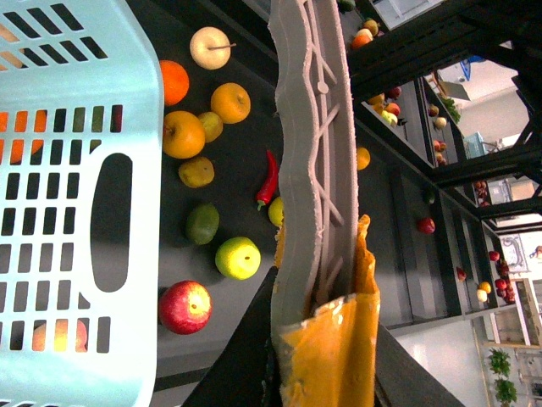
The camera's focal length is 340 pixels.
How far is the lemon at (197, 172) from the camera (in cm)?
60.8
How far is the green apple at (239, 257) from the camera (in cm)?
59.3
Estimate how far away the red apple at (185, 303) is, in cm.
48.8
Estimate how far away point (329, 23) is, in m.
0.081
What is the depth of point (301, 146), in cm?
7.2
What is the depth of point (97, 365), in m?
0.237
